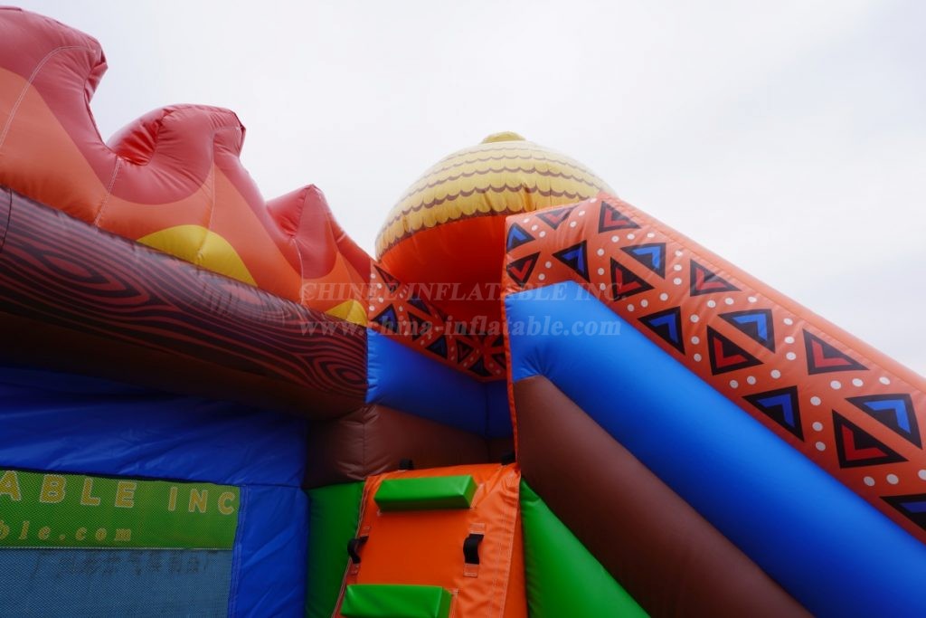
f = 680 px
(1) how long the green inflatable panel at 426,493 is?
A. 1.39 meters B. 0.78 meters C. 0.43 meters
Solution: C
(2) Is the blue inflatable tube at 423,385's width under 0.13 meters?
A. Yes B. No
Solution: B
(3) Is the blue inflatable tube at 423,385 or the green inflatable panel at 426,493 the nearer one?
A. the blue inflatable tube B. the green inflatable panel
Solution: B
